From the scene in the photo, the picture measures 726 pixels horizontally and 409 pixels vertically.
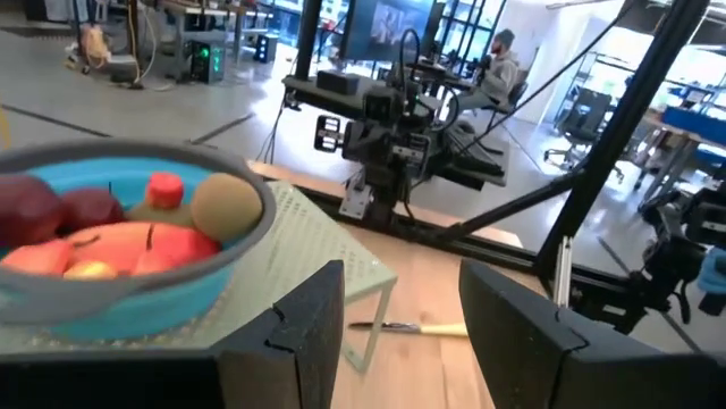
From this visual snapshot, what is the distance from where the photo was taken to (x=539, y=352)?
6.5cm

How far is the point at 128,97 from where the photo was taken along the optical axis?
363.4 cm

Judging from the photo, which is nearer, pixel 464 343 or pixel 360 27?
pixel 464 343

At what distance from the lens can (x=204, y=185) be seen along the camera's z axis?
28.0 centimetres

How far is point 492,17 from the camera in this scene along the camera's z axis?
4223mm

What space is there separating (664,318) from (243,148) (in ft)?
11.132

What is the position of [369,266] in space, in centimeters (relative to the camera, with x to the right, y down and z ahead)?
(0.4, 6.1, 39.0)

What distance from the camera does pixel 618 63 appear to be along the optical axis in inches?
177.93

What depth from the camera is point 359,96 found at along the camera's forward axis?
1.244m

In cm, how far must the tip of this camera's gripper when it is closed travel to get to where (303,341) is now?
5.1

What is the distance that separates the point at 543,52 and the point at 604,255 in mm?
2929

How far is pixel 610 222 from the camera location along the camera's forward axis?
3603mm

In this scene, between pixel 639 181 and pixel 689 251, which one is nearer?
pixel 689 251

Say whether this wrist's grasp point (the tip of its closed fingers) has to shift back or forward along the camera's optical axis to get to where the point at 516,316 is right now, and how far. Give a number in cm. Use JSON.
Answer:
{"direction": "back", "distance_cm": 3.7}

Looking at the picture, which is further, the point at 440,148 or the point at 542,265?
the point at 440,148

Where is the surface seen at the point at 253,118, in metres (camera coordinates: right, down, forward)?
(-1.217, -0.969, 3.971)

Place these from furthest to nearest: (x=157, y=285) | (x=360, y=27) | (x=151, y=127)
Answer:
(x=151, y=127), (x=360, y=27), (x=157, y=285)

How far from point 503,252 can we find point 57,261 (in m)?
0.767

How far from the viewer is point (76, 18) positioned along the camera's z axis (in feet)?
13.773

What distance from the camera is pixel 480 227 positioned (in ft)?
2.423

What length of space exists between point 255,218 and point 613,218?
4257 millimetres

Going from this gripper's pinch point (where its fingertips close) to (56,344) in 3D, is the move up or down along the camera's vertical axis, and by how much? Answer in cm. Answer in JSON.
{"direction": "down", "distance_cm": 6.7}

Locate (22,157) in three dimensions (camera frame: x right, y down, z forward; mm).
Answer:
(-252, -37, 266)

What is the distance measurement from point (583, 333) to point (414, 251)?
680 millimetres

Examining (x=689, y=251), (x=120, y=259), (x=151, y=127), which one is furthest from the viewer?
(x=151, y=127)

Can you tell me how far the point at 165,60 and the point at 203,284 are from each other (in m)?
5.326

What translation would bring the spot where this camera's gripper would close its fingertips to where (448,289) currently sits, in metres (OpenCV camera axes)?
(0.137, 0.124, 0.543)
